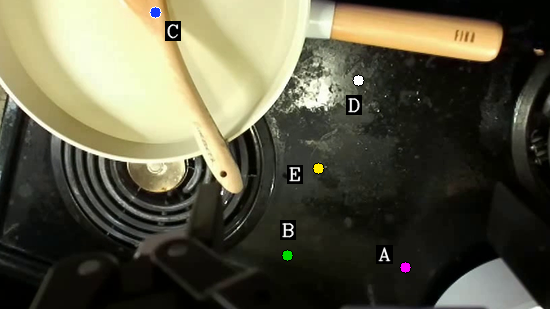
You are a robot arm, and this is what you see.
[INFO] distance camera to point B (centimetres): 53.9
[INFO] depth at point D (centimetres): 48.1
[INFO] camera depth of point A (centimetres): 53.8
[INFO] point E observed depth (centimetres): 50.9
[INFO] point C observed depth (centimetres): 42.0
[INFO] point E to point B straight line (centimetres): 10.5
